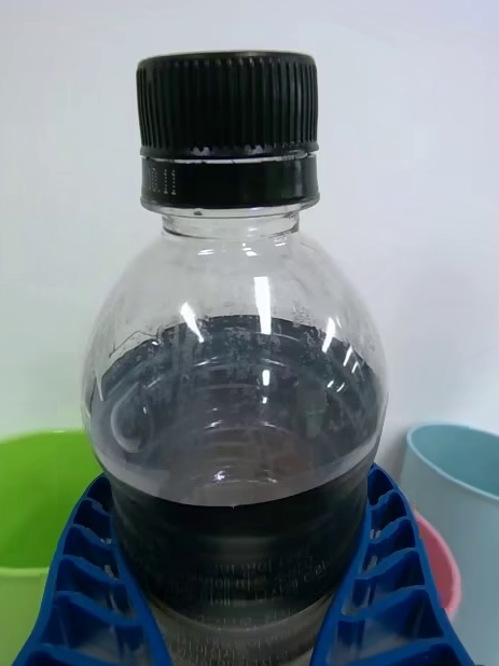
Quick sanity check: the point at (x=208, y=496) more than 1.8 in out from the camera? Yep
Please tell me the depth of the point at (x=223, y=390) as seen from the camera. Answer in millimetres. It's roughly 81 mm from the lens.
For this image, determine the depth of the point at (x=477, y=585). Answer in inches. It's about 15.4 in away.
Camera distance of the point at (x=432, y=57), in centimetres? The depth is 40.0 cm.
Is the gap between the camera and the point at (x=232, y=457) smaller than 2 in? Nope
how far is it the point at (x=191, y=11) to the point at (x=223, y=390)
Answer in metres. Roughly 0.372 m.
